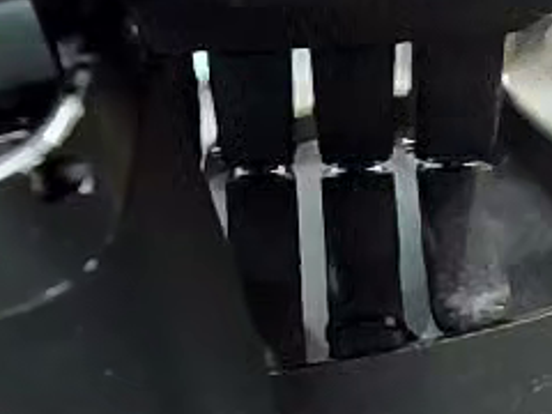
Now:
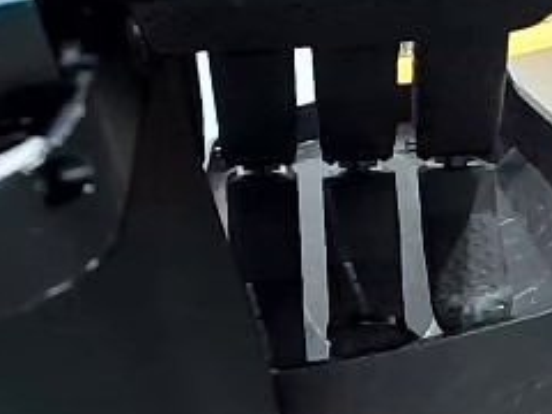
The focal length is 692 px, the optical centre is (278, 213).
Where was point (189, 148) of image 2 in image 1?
on the gripper
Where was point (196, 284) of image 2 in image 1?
on the gripper
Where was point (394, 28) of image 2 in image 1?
on the gripper
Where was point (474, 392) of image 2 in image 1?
on the gripper
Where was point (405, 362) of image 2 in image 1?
on the gripper
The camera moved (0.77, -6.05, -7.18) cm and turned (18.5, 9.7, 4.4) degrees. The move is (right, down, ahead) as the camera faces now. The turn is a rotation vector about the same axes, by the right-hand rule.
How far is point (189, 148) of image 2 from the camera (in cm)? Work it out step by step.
Same point in image 1: it moves with the camera, so can't triangulate
Depth ≈ 6.6 cm
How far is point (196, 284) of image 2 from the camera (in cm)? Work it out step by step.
Same point in image 1: it moves with the camera, so can't triangulate
Depth ≈ 6.6 cm
